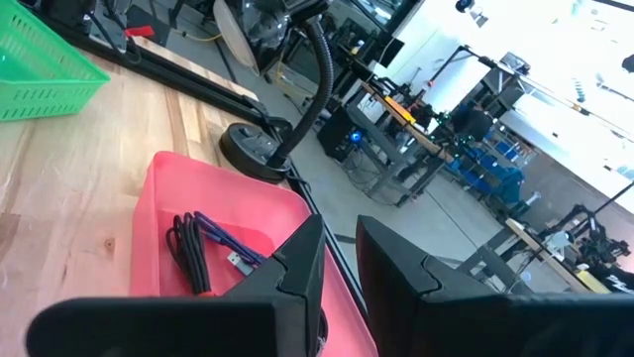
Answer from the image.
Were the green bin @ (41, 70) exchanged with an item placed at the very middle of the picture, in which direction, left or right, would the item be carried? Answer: Left.
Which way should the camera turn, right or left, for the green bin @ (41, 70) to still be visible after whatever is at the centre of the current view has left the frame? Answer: Left.
